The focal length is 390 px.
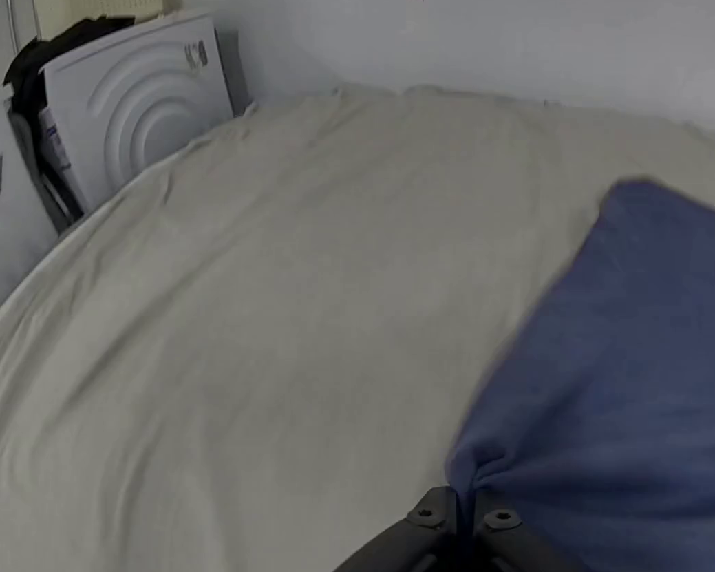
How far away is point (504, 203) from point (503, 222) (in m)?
0.043

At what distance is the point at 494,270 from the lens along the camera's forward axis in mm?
336

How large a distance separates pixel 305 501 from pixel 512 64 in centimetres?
95.9

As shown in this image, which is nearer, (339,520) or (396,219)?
(339,520)

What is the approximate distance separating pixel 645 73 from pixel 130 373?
104.2 cm

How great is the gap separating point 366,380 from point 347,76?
825 millimetres

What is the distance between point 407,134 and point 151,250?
480 millimetres

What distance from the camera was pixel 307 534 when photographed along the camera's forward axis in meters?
0.206

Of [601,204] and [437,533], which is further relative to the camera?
[601,204]

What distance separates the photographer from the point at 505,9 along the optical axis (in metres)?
0.718

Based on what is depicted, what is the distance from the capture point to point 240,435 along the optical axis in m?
0.276

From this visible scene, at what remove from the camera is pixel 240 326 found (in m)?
0.374

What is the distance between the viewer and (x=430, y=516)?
0.272ft

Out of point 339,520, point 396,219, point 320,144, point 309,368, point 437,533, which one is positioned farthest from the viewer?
point 320,144

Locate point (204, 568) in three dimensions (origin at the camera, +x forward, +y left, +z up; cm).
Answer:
(20.2, 11.3, -17.3)

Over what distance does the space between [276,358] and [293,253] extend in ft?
0.502

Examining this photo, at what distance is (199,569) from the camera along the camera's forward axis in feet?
0.666

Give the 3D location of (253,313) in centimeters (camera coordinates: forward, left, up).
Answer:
(38.2, 10.3, -2.5)

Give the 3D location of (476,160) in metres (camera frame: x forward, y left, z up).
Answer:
(0.534, -0.165, 0.186)

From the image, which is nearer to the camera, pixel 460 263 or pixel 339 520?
pixel 339 520

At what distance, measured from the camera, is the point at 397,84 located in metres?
0.876

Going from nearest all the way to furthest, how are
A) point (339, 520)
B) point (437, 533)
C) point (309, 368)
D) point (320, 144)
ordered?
point (437, 533), point (339, 520), point (309, 368), point (320, 144)

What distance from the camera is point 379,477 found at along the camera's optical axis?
0.222 metres
